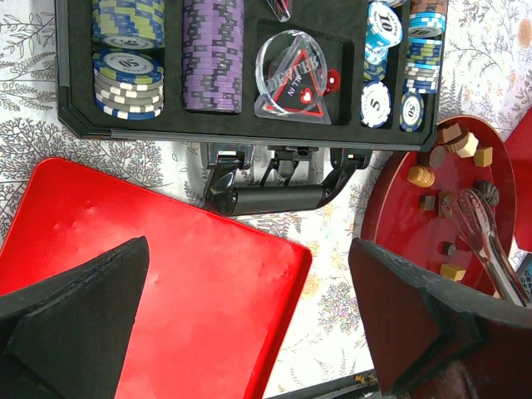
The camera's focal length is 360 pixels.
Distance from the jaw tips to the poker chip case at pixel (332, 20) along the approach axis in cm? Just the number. 20
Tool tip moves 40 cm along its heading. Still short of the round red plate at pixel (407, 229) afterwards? no
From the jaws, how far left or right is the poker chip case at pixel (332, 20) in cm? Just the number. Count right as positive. +6
